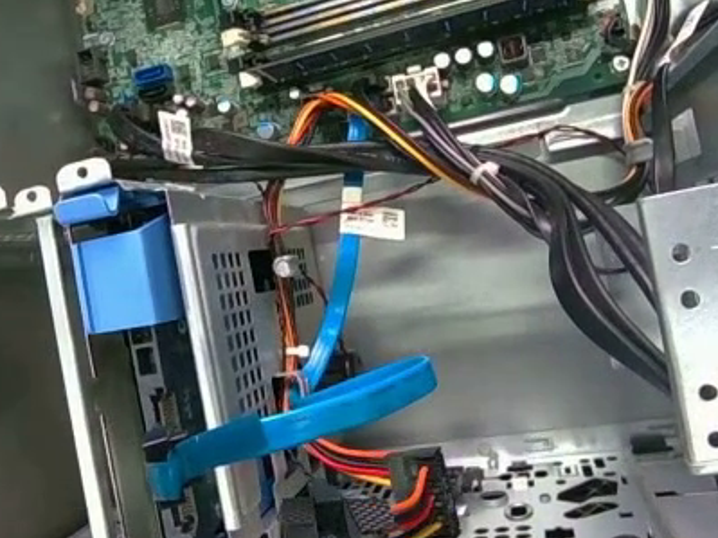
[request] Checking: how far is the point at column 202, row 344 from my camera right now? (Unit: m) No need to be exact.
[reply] 0.20 m
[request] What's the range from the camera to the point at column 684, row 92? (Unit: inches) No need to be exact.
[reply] 9 in
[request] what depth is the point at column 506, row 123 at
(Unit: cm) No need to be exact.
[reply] 31 cm
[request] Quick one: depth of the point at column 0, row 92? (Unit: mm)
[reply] 274 mm
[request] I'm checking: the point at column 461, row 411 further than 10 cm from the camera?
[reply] yes
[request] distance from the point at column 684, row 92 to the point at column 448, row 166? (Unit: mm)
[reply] 77 mm
